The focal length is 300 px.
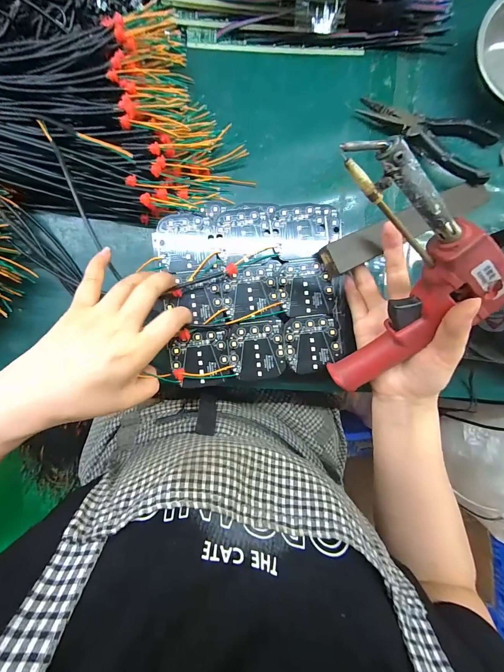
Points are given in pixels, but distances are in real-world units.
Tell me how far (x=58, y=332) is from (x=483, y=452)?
625 millimetres

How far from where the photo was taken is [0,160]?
26.7cm

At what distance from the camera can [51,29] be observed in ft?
0.923

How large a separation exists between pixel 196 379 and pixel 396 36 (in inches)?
16.55

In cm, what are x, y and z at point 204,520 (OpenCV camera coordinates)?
(-3.2, 11.7, 19.5)

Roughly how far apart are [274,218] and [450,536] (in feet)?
1.126

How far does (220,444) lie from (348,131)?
0.353 metres

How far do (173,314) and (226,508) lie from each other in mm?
143

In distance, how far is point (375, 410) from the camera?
0.315 meters

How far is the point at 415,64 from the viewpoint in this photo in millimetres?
339

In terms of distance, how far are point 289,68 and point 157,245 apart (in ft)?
0.853

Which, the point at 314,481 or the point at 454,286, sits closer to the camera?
the point at 454,286

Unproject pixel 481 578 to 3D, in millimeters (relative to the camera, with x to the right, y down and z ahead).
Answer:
(612, 653, 872)

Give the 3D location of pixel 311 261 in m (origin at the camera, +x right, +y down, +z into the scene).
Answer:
(0.056, -0.072, 0.296)

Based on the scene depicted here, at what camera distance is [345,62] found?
33.8cm

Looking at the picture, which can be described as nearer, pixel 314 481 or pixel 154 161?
pixel 314 481

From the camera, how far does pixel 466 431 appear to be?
1.775ft

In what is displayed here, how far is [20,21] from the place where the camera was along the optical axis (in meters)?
0.278

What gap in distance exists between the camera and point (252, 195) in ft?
1.098

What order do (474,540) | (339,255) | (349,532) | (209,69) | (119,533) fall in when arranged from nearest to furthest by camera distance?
(119,533)
(349,532)
(339,255)
(209,69)
(474,540)

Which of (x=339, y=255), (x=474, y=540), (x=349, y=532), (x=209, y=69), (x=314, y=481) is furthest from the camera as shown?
(x=474, y=540)

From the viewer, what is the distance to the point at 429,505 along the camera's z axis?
0.974ft

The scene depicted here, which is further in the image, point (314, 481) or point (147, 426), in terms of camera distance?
point (147, 426)
